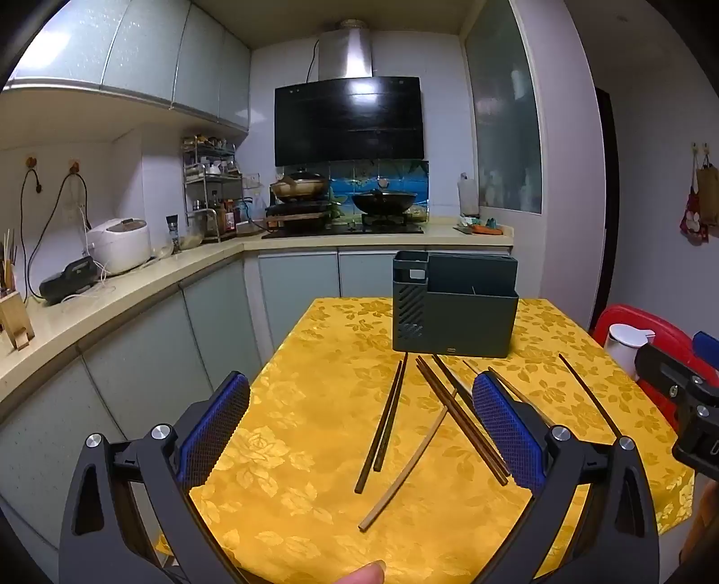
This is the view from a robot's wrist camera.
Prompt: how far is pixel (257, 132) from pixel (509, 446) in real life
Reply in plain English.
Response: Estimated: 1913 mm.

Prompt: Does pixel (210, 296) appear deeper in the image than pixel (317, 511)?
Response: Yes.

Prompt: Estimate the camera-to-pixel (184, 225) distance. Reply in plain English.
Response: It's 1206 mm away.

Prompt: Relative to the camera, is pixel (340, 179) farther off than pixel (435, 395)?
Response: Yes.

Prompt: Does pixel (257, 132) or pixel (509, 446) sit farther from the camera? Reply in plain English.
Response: Pixel (257, 132), it's more distant.

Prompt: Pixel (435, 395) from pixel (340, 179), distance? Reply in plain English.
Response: Straight line: 1473 mm.

